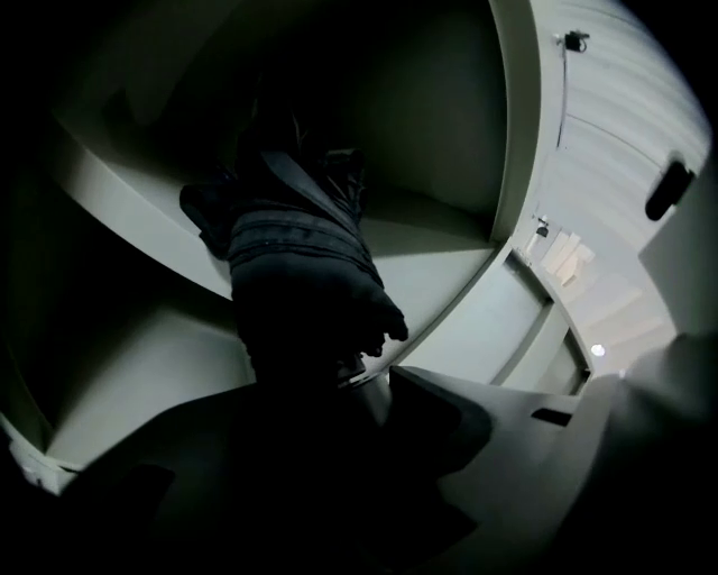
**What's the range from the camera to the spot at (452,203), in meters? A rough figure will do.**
0.23

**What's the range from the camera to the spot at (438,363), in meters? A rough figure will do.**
0.16

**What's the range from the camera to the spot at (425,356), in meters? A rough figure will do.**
0.16

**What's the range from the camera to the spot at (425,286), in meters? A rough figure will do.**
0.19

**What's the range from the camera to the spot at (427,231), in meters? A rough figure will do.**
0.23

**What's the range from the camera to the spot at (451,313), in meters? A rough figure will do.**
0.15

